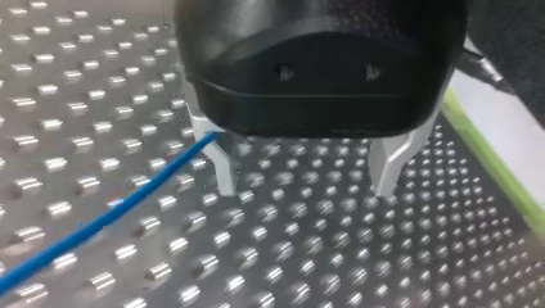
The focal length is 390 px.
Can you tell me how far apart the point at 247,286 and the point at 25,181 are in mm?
92

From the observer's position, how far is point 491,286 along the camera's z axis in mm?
251

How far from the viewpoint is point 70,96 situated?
0.174 meters

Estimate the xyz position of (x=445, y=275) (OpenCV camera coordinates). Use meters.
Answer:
(0.100, 0.065, 0.234)

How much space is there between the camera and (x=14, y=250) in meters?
0.126

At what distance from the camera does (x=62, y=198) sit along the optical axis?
0.144 m

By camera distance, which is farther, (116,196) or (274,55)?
(116,196)

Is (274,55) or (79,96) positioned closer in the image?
(274,55)

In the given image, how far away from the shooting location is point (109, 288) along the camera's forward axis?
134mm

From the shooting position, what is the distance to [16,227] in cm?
13.0

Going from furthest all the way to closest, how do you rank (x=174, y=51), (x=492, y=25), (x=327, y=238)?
1. (x=492, y=25)
2. (x=174, y=51)
3. (x=327, y=238)

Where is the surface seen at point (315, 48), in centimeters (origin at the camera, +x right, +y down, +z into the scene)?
(0.7, -2.2, 7.1)

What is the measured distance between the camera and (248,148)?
21.2cm

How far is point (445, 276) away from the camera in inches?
9.17

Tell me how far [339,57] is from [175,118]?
0.460 ft

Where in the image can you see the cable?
(117, 212)

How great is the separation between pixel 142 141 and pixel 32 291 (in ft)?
0.254
